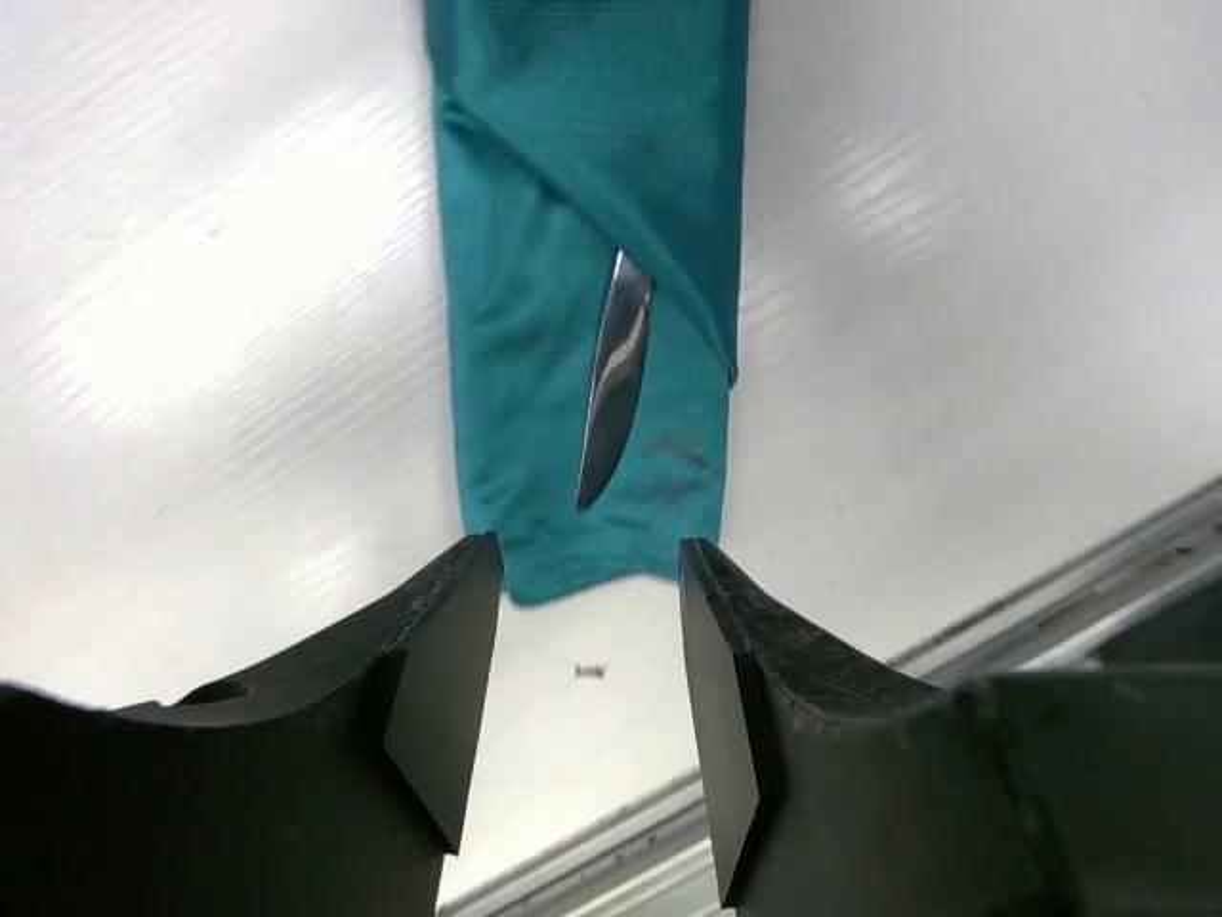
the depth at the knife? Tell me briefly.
Roughly 241 mm from the viewpoint.
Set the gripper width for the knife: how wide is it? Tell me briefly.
Just about 16 mm.
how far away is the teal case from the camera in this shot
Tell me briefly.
Roughly 205 mm.
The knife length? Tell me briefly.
It's about 77 mm long.
